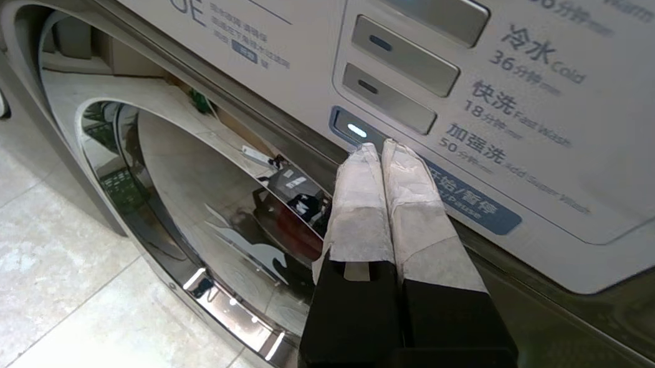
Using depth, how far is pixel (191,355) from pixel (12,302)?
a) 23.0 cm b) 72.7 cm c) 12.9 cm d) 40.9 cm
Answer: d
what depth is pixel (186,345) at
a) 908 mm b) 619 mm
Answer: a
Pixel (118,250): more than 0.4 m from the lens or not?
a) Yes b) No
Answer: a
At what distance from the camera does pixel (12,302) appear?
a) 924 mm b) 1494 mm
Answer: a
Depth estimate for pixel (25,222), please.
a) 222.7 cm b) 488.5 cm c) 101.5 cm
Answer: c
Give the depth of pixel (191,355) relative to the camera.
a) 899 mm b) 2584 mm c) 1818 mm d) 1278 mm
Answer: a
